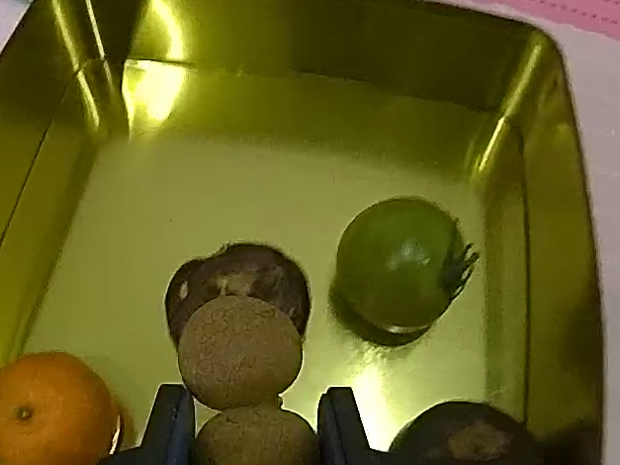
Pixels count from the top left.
If the green fruit near (x=406, y=261) were knocked straight sideways toward the farther of the photo's left and right edges, which edge would it head for, right or left?
left
Would the gold tin tray near (x=153, y=119) mostly fit inside a crop of the image's left half?
yes
